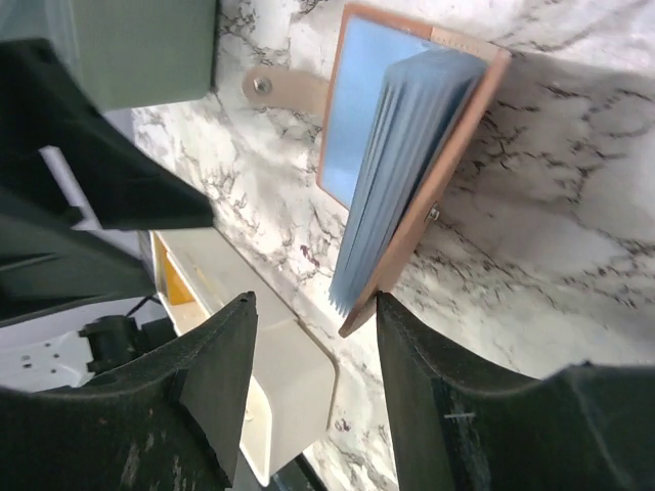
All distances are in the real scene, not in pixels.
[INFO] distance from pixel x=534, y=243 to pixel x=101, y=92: 0.312 m
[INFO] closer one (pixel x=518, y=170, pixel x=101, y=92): Pixel x=518, y=170
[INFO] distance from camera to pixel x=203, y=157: 0.426 m
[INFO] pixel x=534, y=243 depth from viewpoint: 0.155 m
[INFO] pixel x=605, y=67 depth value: 0.124 m
